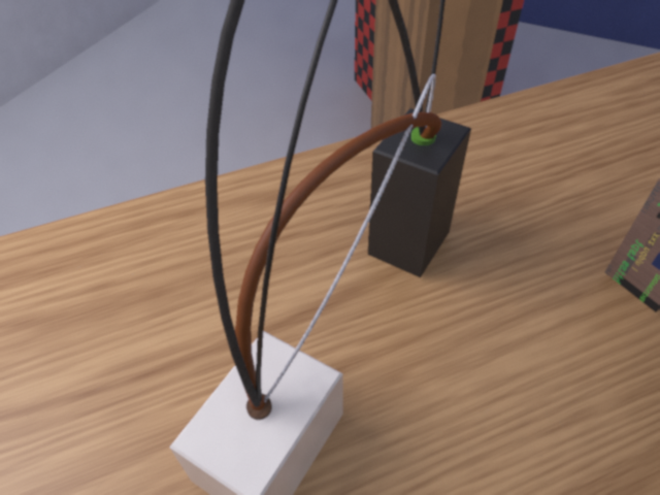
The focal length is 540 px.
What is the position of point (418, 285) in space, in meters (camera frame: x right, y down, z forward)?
(0.098, 0.042, 0.607)

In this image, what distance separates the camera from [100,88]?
2423mm

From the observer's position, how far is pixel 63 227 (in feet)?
2.219

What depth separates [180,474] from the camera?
477 mm

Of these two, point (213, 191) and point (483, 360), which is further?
point (483, 360)

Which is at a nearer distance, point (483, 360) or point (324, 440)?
point (324, 440)

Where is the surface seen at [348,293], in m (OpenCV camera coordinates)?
(0.020, 0.051, 0.601)

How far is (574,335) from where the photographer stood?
1.838 ft

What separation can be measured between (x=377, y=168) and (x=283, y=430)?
0.849 ft

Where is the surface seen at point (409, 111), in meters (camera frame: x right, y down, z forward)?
(0.082, -0.139, 0.556)

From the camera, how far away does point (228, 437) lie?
414mm

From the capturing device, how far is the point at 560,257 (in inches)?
24.75

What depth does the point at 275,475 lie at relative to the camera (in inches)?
15.62

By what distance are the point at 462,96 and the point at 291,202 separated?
1274 mm

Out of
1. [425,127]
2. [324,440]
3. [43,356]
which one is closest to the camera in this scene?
[324,440]

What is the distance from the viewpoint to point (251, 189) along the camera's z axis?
2.346ft

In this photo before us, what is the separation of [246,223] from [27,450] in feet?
1.078

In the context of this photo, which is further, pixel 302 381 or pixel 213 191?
pixel 302 381

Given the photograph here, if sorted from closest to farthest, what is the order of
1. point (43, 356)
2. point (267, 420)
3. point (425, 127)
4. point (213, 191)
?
point (213, 191) < point (267, 420) < point (425, 127) < point (43, 356)

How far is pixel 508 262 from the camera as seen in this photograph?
2.051 feet

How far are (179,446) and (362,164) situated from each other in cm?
45.2

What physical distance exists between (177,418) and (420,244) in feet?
0.968
